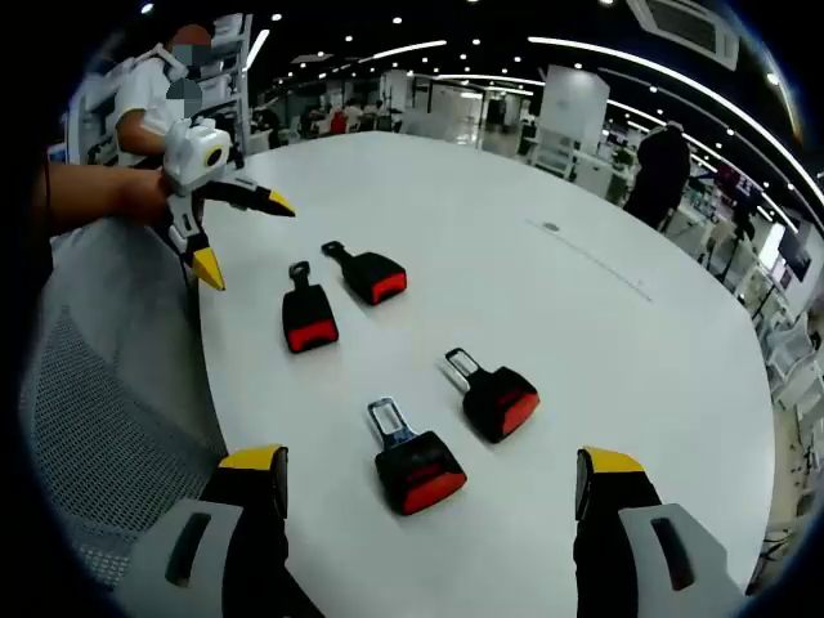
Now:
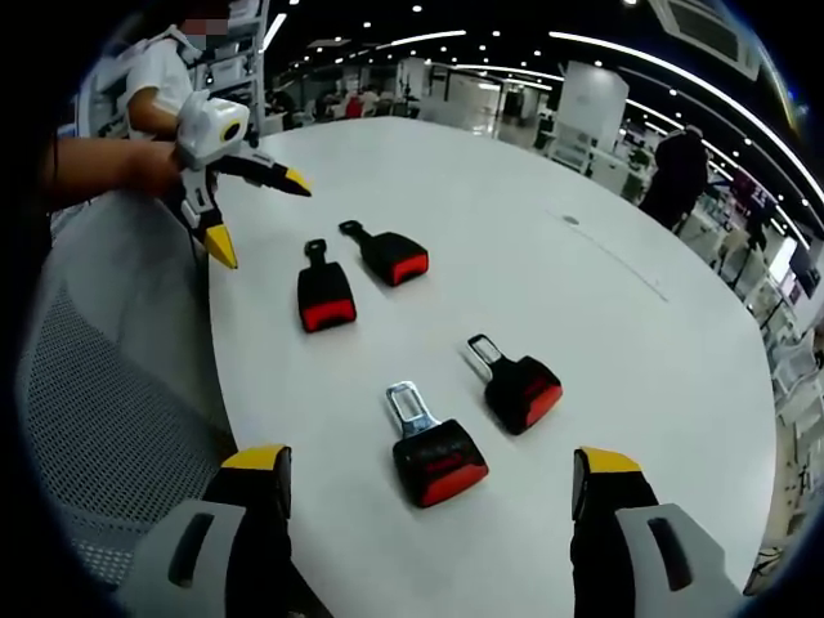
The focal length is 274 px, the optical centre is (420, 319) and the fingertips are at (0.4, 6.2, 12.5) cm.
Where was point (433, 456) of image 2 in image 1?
[413, 466]
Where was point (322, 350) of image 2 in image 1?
[307, 370]
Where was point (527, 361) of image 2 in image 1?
[503, 371]
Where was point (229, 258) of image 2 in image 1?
[217, 280]
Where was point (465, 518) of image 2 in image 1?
[447, 524]
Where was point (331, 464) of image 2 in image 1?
[319, 475]
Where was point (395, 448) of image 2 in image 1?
[377, 459]
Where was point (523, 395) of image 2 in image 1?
[499, 405]
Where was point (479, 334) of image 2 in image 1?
[456, 347]
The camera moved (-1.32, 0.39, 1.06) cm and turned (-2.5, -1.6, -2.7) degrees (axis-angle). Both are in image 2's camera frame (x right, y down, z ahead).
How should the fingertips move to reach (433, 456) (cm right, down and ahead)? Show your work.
Same point in image 1: (413, 466)
Lens distortion: too large to triangulate
Estimated depth ≈ 15.0 cm
Right of the camera ≈ 0.8 cm
Down from the camera ≈ 8.3 cm
Offset = (right, down, depth) - fingertips = (0.8, 8.3, 15.0) - (0.4, 6.2, 12.5) = (0.4, 2.1, 2.5) cm
Between the fingers? no
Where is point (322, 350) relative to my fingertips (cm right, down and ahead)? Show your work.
Same point in image 1: (307, 370)
Lens distortion: small
With the camera's turn undone = (307, 370) rotated by (2.5, 1.6, 2.7) degrees = (315, 352)
Disparity in x = 315 - 322 = -7 px, too small to triangulate
Estimated depth ≈ 22.9 cm
Right of the camera ≈ -8.6 cm
Down from the camera ≈ 2.8 cm
Offset = (right, down, depth) - fingertips = (-8.6, 2.8, 22.9) - (0.4, 6.2, 12.5) = (-9.0, -3.4, 10.4) cm
Between the fingers? no
